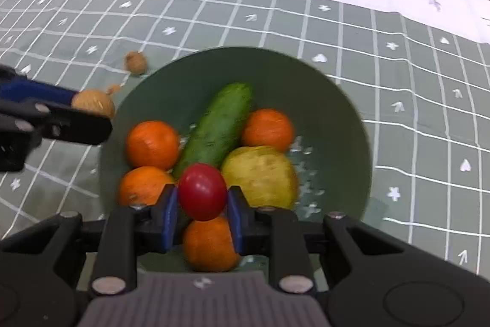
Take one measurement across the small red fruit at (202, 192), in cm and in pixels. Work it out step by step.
Real size ≈ 2.8 cm
Endpoints: (202, 163), (202, 221)
Size in pixels = 221 − 163 = 58 px
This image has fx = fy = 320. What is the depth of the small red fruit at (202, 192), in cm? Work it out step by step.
Distance from the camera = focal length × real size ÷ size in pixels = 320 × 2.8 ÷ 58 = 15.4 cm
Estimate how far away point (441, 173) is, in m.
0.258
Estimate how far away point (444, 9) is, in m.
0.385
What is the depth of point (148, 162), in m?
0.239
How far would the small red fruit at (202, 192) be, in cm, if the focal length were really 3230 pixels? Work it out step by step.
Distance from the camera = focal length × real size ÷ size in pixels = 3230 × 2.8 ÷ 58 = 155.9 cm
